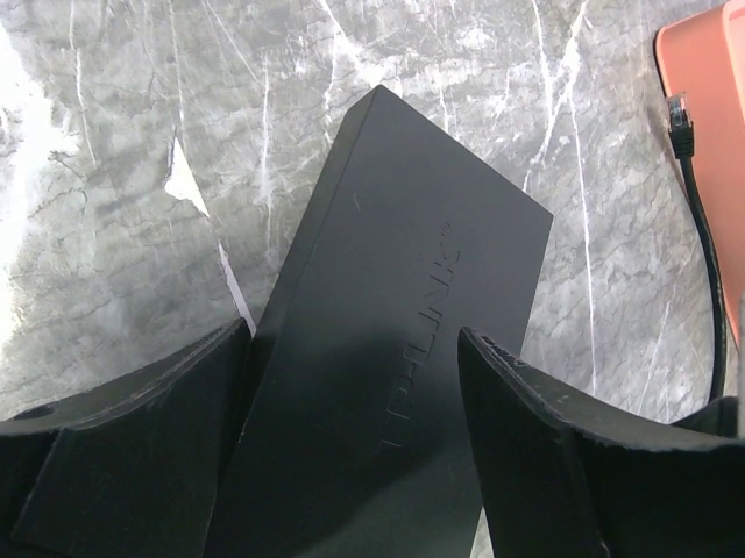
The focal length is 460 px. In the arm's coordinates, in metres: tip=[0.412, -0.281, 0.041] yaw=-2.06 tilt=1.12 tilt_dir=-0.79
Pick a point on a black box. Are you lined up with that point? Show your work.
Black box: pixel (417, 247)
Where the gripper would land if it went straight down: (352, 336)
Gap right in the image: about 0.022 m
Gap up in the image: about 0.032 m
Image right, in the arm's axes = (cos(yaw), sin(yaw)) = (cos(-2.06), sin(-2.06)) = (-0.470, -0.883)
Image up, in the arm's axes = (-sin(yaw), cos(yaw)) = (0.883, -0.470)
Move = gap right * image right + gap up * image up = 0.022 * (-0.470, -0.883) + 0.032 * (0.883, -0.470) = (0.018, -0.034) m
Target = tip + move = (0.412, -0.281) + (0.018, -0.034) = (0.430, -0.315) m
Length of the move = sqrt(0.018^2 + (-0.034)^2) = 0.038 m
Lined up (within 0.02 m)? 0.038 >= 0.02, so no
